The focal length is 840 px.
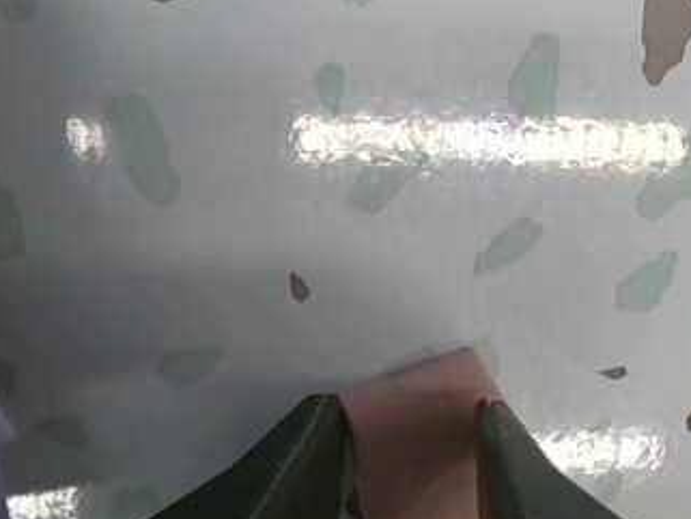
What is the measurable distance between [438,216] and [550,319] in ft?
0.099

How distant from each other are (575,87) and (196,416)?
0.090 meters

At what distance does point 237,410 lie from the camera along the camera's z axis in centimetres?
15.1

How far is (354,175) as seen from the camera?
0.149 m

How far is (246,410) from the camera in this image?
15.1 cm

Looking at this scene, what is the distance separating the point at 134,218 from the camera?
0.144 metres

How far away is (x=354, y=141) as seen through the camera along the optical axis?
0.148m

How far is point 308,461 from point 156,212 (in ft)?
0.177

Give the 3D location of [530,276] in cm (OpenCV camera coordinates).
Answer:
(3.5, 0.3, 15.6)

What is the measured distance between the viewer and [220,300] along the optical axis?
0.485 ft

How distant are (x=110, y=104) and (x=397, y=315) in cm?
6.0

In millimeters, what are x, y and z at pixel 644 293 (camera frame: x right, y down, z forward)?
(59, 7, 160)

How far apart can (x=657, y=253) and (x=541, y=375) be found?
33mm

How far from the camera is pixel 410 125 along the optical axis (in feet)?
0.488

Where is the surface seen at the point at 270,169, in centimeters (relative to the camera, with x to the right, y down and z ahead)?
(-1.2, -1.5, 14.6)

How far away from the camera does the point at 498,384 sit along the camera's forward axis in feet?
0.517

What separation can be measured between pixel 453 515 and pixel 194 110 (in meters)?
0.085

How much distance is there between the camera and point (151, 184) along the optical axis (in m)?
0.144
